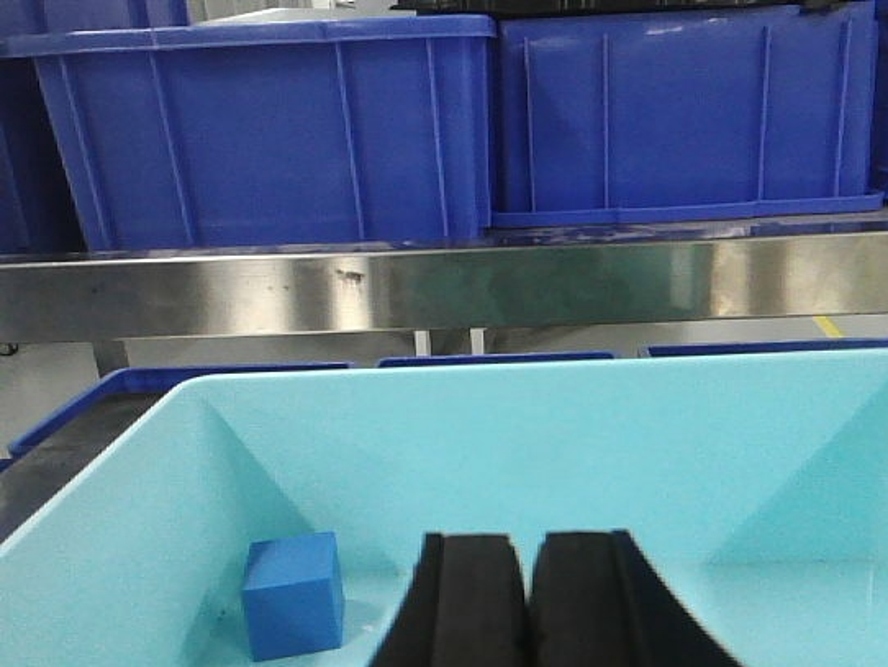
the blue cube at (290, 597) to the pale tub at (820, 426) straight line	23.0 centimeters.
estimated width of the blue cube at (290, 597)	3.7 centimeters.
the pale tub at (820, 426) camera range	35.0 centimeters.
